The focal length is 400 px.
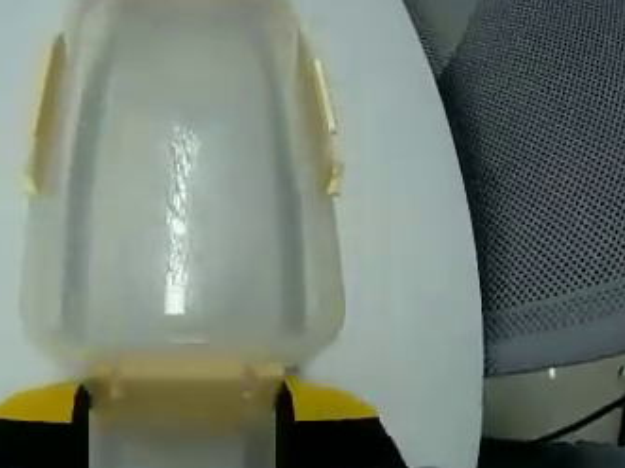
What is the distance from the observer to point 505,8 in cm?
25.0

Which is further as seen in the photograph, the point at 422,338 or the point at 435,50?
the point at 435,50

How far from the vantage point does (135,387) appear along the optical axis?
10.6 cm

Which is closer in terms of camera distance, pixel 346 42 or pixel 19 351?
pixel 19 351

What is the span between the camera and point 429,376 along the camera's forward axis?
7.66 inches

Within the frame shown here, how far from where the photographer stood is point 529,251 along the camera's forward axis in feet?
0.717

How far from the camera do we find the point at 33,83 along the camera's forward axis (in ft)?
0.574

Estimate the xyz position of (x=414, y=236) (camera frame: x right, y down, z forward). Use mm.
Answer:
(56, 2, 214)

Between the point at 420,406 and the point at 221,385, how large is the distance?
12.1 cm

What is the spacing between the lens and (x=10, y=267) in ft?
0.483

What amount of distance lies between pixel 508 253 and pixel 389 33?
0.172 meters

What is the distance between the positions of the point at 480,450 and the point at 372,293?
0.121m

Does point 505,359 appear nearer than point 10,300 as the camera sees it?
No

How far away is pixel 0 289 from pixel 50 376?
48 millimetres

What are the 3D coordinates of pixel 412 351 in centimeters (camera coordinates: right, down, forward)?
(5.4, 6.0, 19.5)

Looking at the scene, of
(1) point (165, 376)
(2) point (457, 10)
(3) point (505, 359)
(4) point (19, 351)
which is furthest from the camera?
(2) point (457, 10)

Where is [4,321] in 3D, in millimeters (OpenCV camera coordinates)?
(-136, 45, 140)

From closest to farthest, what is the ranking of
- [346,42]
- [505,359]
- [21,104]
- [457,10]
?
1. [21,104]
2. [505,359]
3. [346,42]
4. [457,10]

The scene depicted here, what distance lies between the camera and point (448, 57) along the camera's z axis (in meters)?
0.295

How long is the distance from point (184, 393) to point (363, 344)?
0.100 m

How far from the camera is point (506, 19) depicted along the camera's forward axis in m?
0.250

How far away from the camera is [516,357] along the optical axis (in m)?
0.207
